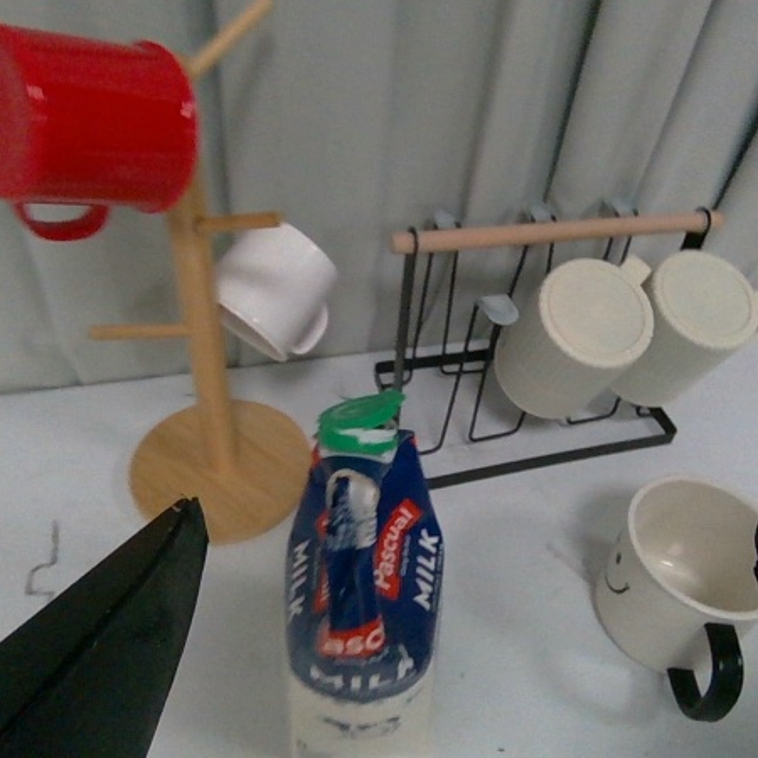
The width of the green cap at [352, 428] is 2.9 centimeters.
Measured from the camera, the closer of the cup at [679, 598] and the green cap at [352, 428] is the green cap.
